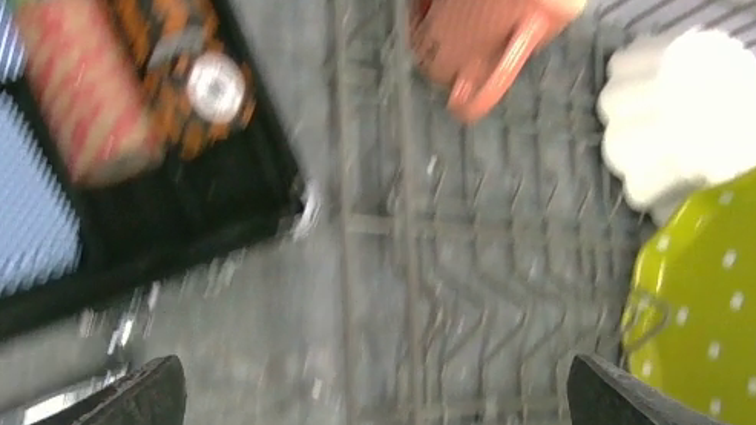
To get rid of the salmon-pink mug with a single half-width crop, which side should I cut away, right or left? right
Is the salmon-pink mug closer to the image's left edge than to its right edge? no
